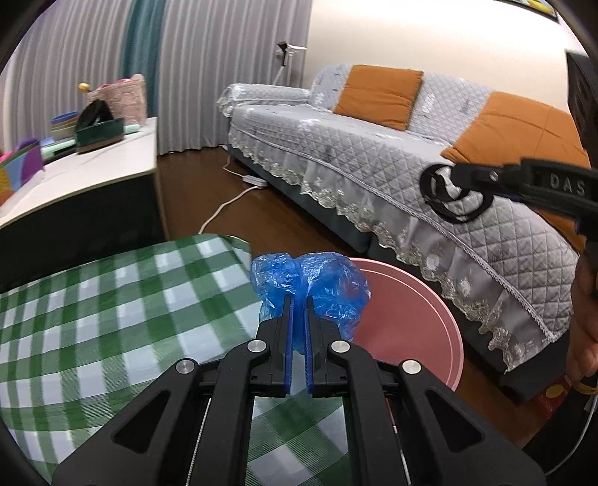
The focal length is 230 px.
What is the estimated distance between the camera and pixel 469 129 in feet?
1.48

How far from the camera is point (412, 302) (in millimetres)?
318

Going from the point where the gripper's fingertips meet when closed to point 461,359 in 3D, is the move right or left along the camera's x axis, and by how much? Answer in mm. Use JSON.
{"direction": "right", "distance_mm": 193}

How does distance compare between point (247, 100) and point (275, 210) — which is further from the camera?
point (247, 100)

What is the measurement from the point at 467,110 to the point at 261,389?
1.30m

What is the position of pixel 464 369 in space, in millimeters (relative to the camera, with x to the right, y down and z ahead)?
(451, 344, 436)

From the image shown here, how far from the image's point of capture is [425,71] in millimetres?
910

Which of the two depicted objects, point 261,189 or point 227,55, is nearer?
point 261,189

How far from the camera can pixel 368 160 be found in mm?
589

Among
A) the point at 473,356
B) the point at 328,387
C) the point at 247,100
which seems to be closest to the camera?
the point at 328,387

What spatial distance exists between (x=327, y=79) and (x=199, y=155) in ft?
4.00

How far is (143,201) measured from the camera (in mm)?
226

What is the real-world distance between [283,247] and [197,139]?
64.58 inches

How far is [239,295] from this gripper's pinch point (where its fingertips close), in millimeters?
105

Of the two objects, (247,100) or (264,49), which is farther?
(264,49)

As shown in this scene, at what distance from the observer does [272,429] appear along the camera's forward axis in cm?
12.0

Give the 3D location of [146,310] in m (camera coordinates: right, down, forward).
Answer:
(-0.149, 0.064, 0.181)

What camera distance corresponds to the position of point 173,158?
163.2cm

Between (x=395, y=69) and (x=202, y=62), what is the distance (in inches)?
61.02

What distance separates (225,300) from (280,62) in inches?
92.12

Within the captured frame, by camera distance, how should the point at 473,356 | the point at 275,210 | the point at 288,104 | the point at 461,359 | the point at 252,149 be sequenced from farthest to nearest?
1. the point at 288,104
2. the point at 252,149
3. the point at 275,210
4. the point at 473,356
5. the point at 461,359

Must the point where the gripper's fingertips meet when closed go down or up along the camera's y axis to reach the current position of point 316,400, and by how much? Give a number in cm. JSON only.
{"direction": "down", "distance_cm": 8.0}

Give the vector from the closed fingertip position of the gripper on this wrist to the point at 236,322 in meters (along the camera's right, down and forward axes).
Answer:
(-0.055, 0.034, 0.060)

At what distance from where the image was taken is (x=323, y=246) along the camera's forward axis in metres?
0.84

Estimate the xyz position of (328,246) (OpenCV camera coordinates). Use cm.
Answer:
(10.6, 0.9, 83.9)

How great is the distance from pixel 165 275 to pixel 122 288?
5.5cm

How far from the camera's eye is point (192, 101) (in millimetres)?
1565
